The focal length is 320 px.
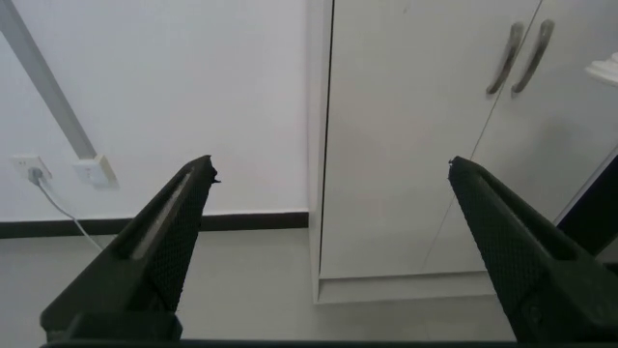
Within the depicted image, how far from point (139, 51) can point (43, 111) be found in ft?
0.799

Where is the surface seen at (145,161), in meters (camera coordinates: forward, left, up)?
(0.704, 0.357, 0.035)

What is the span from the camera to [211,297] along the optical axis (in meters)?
0.733

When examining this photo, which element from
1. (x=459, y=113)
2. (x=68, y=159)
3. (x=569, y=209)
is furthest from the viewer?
(x=68, y=159)

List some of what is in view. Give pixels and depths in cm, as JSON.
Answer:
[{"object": "cabinet", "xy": [406, 174], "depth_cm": 45.9}]

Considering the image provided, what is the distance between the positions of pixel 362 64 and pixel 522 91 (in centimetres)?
21.0

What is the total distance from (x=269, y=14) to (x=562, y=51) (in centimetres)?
41.7

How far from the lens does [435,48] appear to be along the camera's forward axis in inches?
13.48

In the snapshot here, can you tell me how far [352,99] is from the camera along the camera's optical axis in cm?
37.2

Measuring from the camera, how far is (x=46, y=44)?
541mm

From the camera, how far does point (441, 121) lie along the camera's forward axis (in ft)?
1.328

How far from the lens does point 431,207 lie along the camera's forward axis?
0.514 m

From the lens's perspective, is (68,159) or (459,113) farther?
(68,159)

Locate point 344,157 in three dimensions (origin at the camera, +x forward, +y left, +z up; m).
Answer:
(0.428, -0.051, 0.028)

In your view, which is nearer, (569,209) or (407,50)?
(407,50)

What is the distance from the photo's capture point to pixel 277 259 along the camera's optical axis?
0.804 metres

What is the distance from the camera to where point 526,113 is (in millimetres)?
407

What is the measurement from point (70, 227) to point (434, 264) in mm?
885
